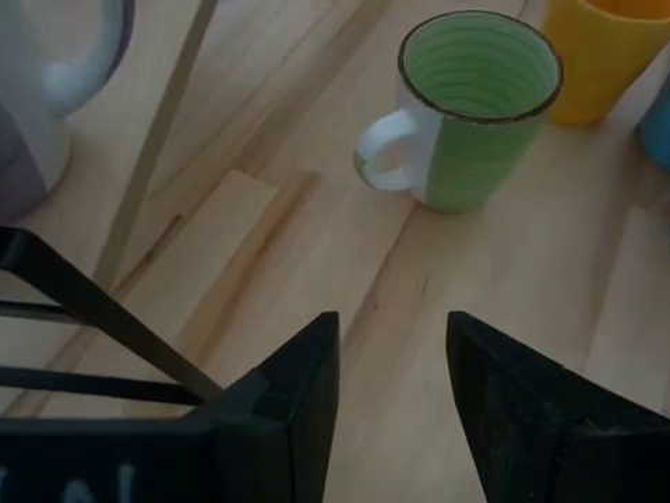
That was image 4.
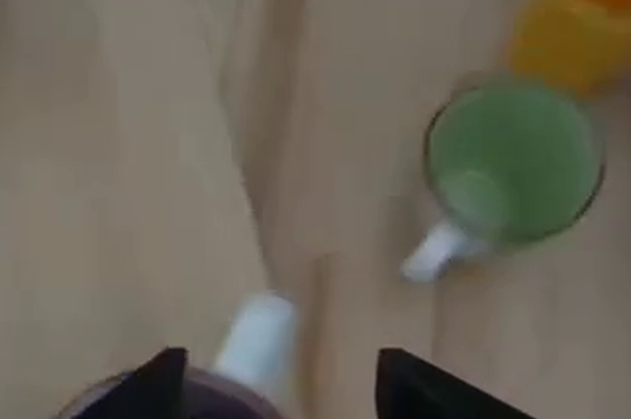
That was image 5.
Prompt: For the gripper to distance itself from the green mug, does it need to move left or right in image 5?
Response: left

